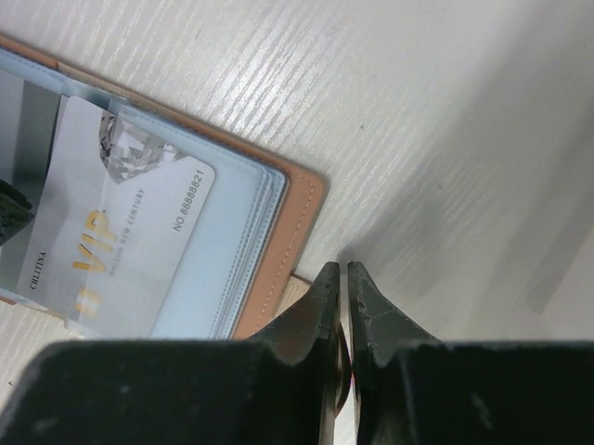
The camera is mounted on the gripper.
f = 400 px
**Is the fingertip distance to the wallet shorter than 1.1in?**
No

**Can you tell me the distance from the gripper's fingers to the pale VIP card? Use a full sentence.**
The distance from the fingertips to the pale VIP card is 3.3in.

